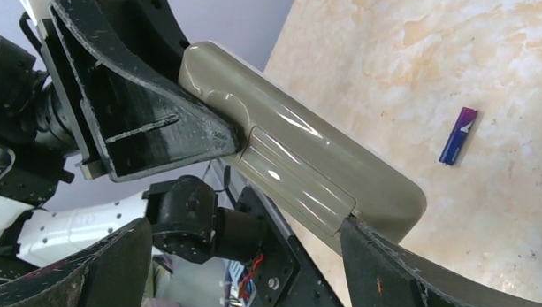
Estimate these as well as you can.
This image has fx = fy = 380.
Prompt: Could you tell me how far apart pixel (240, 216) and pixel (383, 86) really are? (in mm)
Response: 223 millimeters.

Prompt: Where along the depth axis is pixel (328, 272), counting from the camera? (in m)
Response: 0.369 meters.

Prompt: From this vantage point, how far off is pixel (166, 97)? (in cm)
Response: 18.1 centimeters.

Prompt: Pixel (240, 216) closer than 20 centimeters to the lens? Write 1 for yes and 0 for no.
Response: 0

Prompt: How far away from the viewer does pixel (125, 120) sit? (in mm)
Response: 206 millimeters.

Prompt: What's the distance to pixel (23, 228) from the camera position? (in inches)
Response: 18.6 inches.

